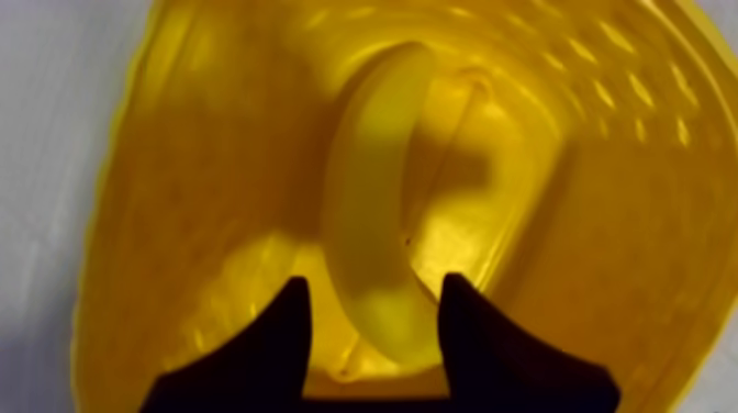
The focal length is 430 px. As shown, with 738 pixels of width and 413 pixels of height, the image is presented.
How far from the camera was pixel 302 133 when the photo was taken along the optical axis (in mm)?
183

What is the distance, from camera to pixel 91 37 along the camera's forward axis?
190 mm

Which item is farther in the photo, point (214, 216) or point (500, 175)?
point (500, 175)

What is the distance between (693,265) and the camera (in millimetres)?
116

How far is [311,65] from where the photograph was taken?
168 mm

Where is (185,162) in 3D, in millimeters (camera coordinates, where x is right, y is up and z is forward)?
(-63, 16, 135)

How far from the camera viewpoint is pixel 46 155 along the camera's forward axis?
20.3 cm

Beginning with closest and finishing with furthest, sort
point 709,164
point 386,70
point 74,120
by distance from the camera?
point 709,164, point 386,70, point 74,120

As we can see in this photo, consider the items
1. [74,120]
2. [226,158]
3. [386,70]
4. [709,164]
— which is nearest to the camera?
[709,164]

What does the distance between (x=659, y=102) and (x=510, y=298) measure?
0.384 feet

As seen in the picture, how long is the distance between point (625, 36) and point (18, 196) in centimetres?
33.5

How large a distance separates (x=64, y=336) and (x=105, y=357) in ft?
0.52

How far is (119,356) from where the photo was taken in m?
0.13

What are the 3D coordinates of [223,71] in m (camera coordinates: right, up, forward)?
(-0.050, 0.047, 0.135)

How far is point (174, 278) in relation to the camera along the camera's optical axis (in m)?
0.15

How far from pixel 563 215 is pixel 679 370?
93mm

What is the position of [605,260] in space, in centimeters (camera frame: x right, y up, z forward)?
(9.9, -2.1, 15.6)

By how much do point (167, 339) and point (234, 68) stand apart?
0.11 meters

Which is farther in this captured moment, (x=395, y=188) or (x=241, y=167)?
(x=395, y=188)

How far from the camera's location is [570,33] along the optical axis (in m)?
0.14

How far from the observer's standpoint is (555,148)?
18.7cm

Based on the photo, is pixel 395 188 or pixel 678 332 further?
pixel 395 188

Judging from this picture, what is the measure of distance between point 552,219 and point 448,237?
0.169 feet
